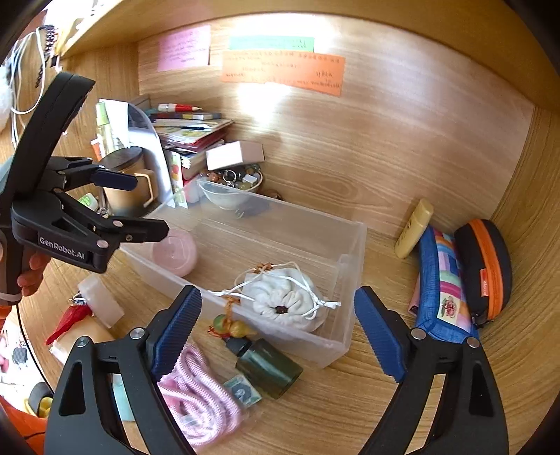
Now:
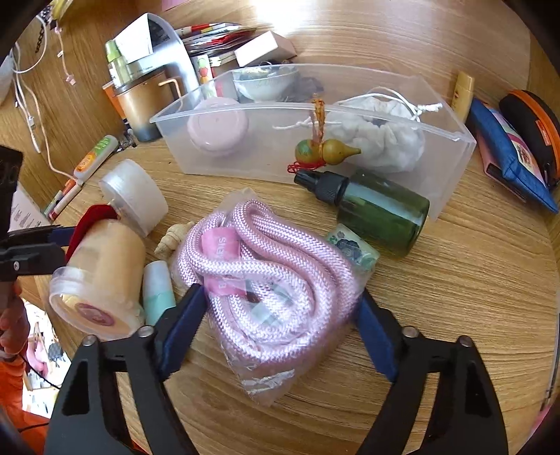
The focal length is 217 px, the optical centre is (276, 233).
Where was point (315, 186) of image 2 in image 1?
[227, 342]
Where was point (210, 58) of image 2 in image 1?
[182, 157]
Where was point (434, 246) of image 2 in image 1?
[311, 388]
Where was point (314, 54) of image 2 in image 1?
[281, 163]
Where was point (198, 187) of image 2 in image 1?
[154, 301]
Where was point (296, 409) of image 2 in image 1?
out of view
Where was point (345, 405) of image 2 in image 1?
out of view
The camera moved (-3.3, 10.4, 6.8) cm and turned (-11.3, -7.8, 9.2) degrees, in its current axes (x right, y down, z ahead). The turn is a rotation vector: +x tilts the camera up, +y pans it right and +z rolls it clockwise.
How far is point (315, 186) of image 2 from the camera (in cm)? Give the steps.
In image 1: (227, 342)
Lens distortion: too large to triangulate
Depth by eye ≈ 14.5 cm
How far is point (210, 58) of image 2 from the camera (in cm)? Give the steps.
In image 1: (182, 157)
Lens distortion: too large to triangulate
Depth by eye ≈ 23.8 cm
